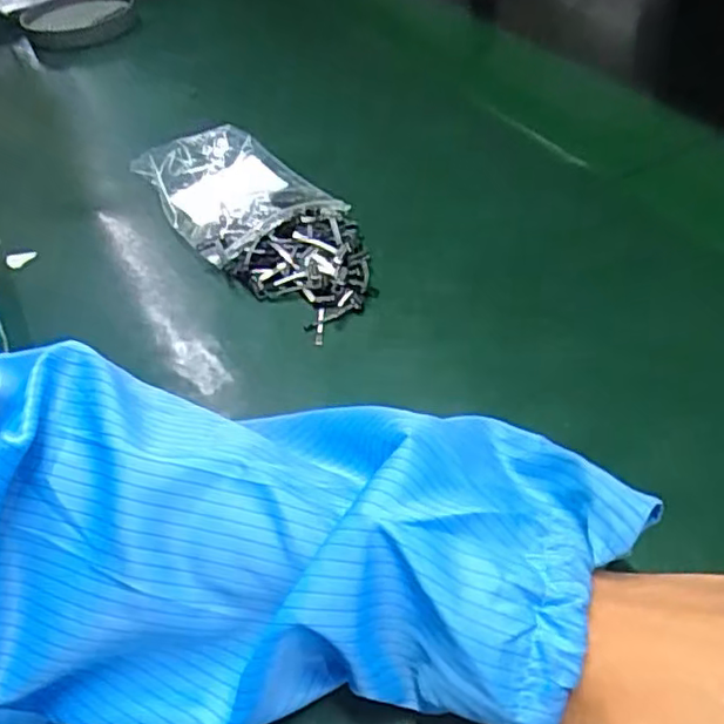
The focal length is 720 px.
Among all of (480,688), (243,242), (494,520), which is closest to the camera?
(480,688)

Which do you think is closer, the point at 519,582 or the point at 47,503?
the point at 519,582

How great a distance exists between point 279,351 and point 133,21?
0.580 metres

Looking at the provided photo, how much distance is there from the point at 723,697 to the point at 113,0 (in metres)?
0.856

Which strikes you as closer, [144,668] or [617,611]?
[617,611]

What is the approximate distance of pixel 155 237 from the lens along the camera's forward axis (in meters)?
0.488

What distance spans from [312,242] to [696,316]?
21.7cm

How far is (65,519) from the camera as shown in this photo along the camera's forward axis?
254 mm

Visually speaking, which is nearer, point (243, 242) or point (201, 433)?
point (201, 433)

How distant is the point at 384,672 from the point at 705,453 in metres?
0.179

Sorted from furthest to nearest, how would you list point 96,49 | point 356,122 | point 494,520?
point 356,122 → point 96,49 → point 494,520

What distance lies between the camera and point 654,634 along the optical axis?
212 mm

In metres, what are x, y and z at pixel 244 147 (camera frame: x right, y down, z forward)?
(-0.083, -0.153, 0.519)

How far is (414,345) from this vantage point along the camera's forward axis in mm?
382

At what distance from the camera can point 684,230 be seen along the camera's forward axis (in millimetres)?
444

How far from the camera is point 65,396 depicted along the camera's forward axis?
0.274 meters

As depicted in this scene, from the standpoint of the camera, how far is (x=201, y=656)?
0.251 meters

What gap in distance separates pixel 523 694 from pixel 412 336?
212 mm

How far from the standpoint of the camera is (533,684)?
208 mm

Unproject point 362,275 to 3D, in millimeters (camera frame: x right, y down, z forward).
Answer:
(0, -50, 416)

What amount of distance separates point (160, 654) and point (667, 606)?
0.171 metres

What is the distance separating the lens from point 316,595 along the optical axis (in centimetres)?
21.4

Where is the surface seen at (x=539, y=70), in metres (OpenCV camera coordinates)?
(0.215, -0.352, 0.881)
